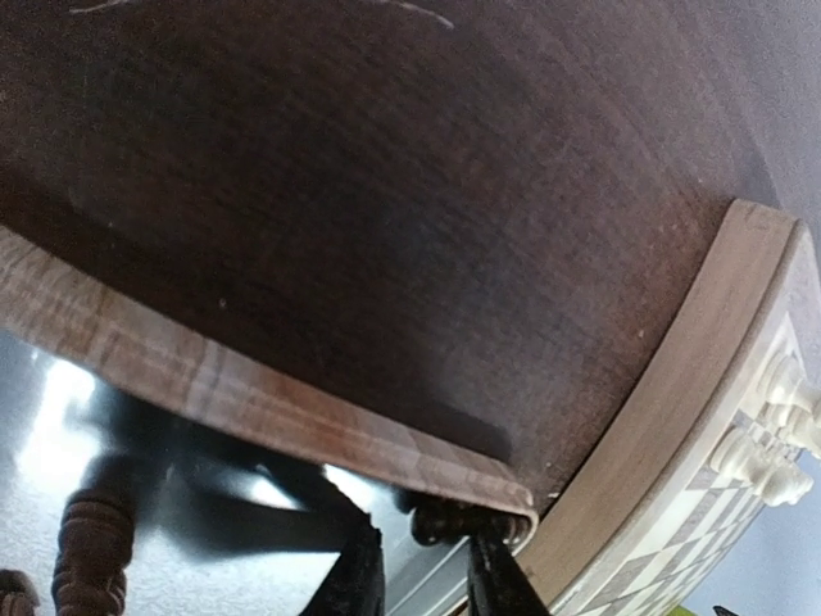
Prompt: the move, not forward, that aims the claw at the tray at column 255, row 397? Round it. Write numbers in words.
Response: Left three centimetres; up five centimetres

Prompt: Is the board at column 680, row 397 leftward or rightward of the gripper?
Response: Right

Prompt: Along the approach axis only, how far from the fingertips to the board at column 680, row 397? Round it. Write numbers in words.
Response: Two centimetres

